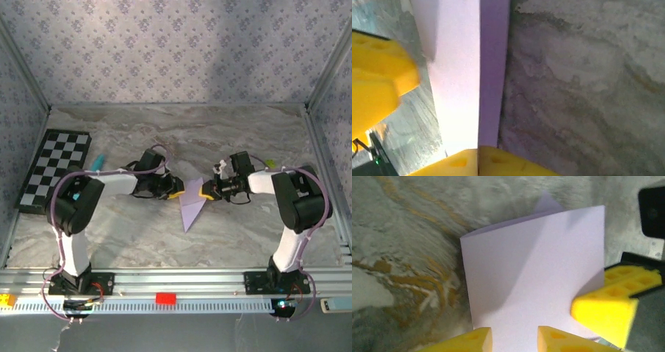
[request] By how much, and which way, is the thin pale lilac folded paper at (460, 58) off to the side of the gripper? In mm, please.
[reply] About 8mm to the left, I think.
[request] Please report the distance between the lens and the thin pale lilac folded paper at (460, 58). In mm, please.
[reply] That's 128mm.
[request] As the gripper's camera sees it, which way, up or down, to aim at the thin pale lilac folded paper at (460, 58)?
[reply] Shift up, then it points at the thin pale lilac folded paper at (460, 58).
